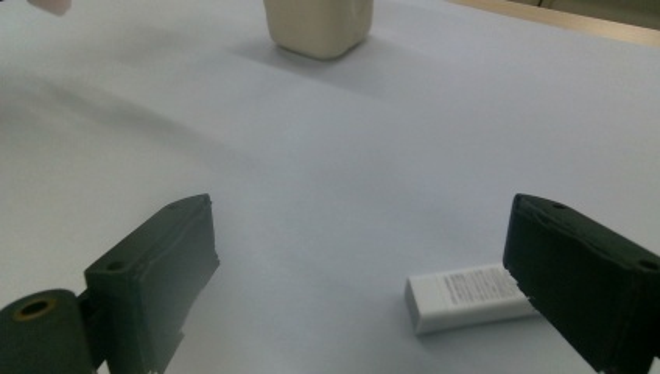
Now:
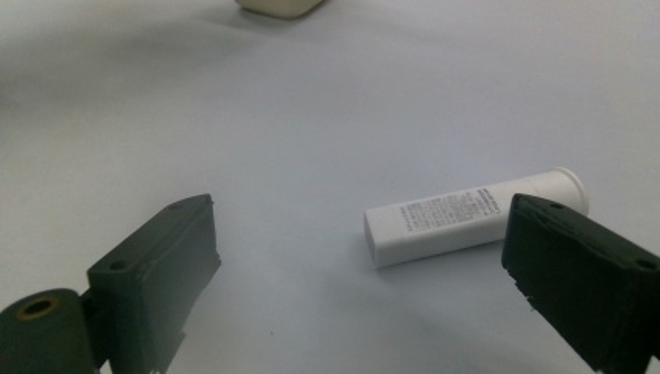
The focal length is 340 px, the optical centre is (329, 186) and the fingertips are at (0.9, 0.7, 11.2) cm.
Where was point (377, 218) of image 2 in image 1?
[421, 287]
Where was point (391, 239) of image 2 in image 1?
[436, 310]
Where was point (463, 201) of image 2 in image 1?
[505, 276]
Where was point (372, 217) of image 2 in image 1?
[416, 284]
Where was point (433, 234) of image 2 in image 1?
[477, 308]
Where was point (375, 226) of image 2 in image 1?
[420, 295]
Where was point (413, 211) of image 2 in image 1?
[456, 282]
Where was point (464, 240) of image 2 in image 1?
[507, 313]
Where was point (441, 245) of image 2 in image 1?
[483, 317]
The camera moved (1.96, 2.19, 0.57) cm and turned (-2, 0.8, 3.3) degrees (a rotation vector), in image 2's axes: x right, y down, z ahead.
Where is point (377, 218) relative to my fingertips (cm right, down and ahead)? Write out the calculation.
In image 1: (421, 287)
Lens distortion: small
With the camera's turn undone = (421, 287) rotated by (2, -0.8, -3.3) degrees = (420, 269)
Shift in y = 269 - 218 = 51 px
Pixels from centre = 269 - 186 = 83 px
Depth = (focal length * move down - pixels from centre * move ahead) / shift = (340 * 2.19 - 83 * 0.57) / 51 = (744.6 - 47.31) / 51 = 697.29 / 51 = 13.7 cm
Right of the camera = (x - centre x) * depth / focal length = (377 - 329) * 13.7 / 340 = 1.9 cm
Down from the camera = (y - centre y) * depth / focal length = (218 - 186) * 13.7 / 340 = 1.3 cm
Offset = (right, down, depth) - fingertips = (1.9, 1.3, 13.7) - (0.9, 0.7, 11.2) = (1.0, 0.6, 2.5) cm
Would closing now pinch that exact spot? no
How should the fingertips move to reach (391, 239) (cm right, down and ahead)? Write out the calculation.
In image 1: (436, 310)
Lens distortion: small
With the camera's turn undone = (436, 310) rotated by (2, -0.8, -3.3) degrees = (436, 290)
Shift in y = 290 - 239 = 51 px
Pixels from centre = 290 - 186 = 104 px
Depth = (focal length * move down - pixels from centre * move ahead) / shift = (340 * 2.19 - 104 * 0.57) / 51 = (744.6 - 59.28) / 51 = 685.32 / 51 = 13.4 cm
Right of the camera = (x - centre x) * depth / focal length = (391 - 329) * 13.4 / 340 = 2.4 cm
Down from the camera = (y - centre y) * depth / focal length = (239 - 186) * 13.4 / 340 = 2.1 cm
Offset = (right, down, depth) - fingertips = (2.4, 2.1, 13.4) - (0.9, 0.7, 11.2) = (1.5, 1.4, 2.2) cm
Would closing now pinch that exact spot? no
